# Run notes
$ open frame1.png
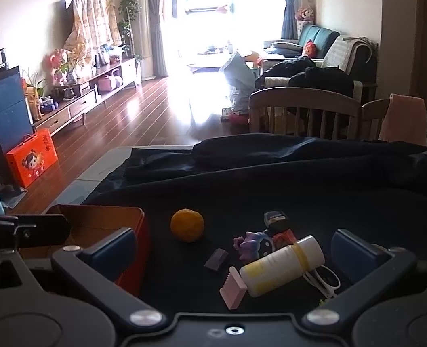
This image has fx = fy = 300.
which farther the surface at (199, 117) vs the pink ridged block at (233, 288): the surface at (199, 117)
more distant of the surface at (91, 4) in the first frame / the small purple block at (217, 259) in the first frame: the surface at (91, 4) in the first frame
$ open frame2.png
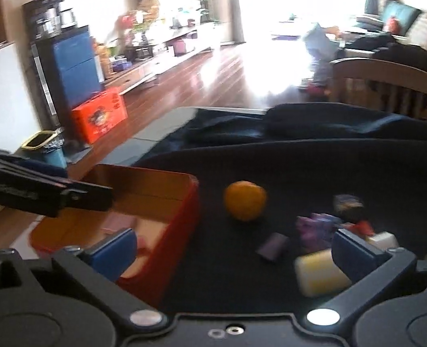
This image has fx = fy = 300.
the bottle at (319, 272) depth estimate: 0.28 m
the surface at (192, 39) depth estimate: 3.74 m
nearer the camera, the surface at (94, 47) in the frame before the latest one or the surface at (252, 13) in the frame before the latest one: the surface at (94, 47) in the frame before the latest one
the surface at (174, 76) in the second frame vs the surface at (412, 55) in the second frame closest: the surface at (412, 55) in the second frame
